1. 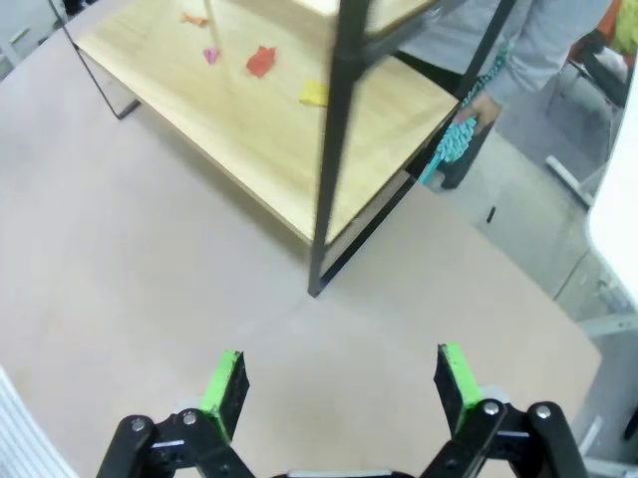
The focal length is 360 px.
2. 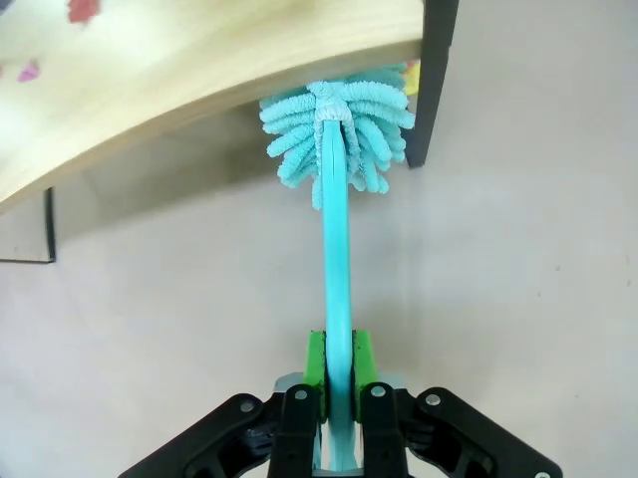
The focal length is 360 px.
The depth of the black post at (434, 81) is 5.2 in.
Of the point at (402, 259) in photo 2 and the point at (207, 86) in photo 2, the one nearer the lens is the point at (207, 86) in photo 2.
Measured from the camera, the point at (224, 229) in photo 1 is 17.0 in away.
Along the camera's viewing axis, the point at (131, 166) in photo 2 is 13.4 in out.
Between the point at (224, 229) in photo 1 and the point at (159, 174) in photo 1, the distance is 5.2 in.
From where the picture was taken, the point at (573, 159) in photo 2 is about 8.5 in away.
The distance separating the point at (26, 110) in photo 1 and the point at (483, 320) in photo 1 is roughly 34.3 in.
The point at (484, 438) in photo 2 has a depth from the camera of 3.1 in.
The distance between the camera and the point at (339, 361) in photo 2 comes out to 4.6 in.
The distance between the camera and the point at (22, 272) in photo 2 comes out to 16.0 in.
